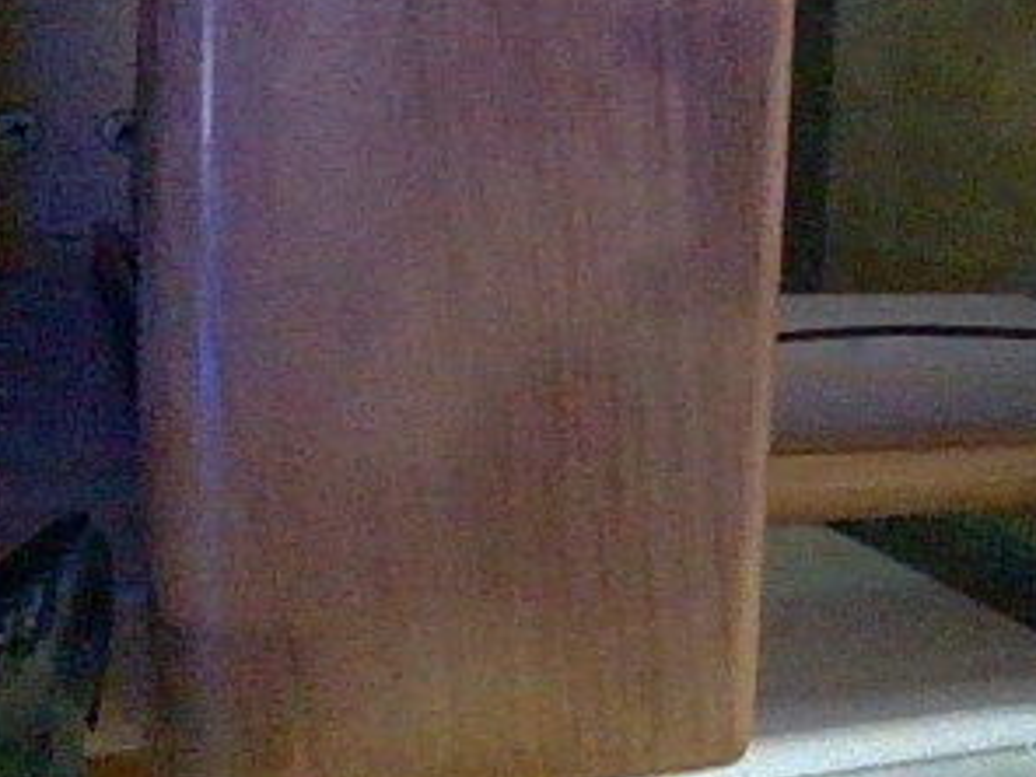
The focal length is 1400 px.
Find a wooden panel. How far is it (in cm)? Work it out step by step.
Pixel: (474, 120)
Endpoints: (149, 109), (786, 131)
Size in the image = √((786 - 149)² + (131 - 109)²) = 637 px
Actual size ≈ 4.2 cm
Depth = focal length · actual size / size in the image = 1400 · 4.2 / 637 = 9.2 cm
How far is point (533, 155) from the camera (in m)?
0.092
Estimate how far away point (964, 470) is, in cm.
73.0
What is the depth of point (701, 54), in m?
0.094
